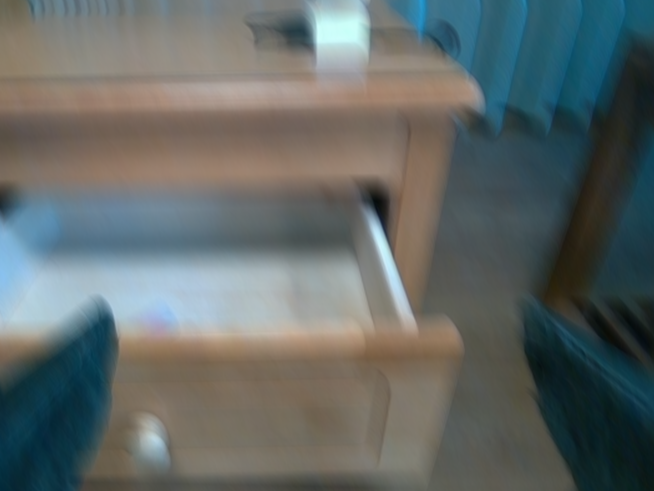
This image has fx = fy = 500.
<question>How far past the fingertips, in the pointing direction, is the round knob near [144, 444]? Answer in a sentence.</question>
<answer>The remaining forward travel before the fingers are even with the round knob near [144, 444] is 10.8 centimetres.</answer>
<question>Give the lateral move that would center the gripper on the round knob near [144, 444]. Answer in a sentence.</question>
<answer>The side offset from the fingertips to the round knob near [144, 444] works out to 8.2 centimetres left.</answer>
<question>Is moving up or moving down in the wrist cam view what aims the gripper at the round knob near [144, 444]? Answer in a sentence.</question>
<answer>Seen from the hand camera, aiming at the round knob near [144, 444] calls for a shift down.</answer>
